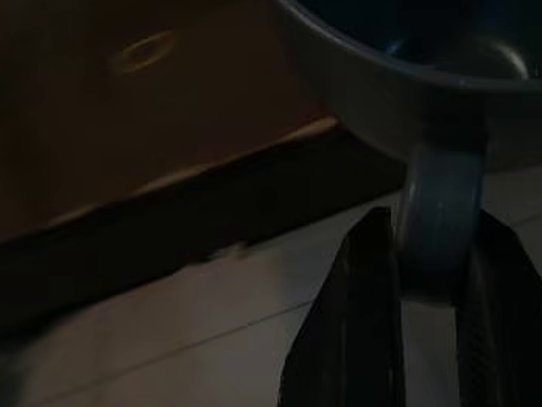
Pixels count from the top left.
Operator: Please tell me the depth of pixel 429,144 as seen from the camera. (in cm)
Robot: It's about 9.7 cm away.
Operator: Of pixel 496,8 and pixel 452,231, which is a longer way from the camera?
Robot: Pixel 496,8 lies farther out.
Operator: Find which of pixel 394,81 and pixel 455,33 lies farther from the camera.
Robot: Pixel 455,33, it's more distant.
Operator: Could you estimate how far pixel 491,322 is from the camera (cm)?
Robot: About 7.5 cm.
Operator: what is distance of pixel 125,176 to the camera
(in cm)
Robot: Approximately 29.9 cm.
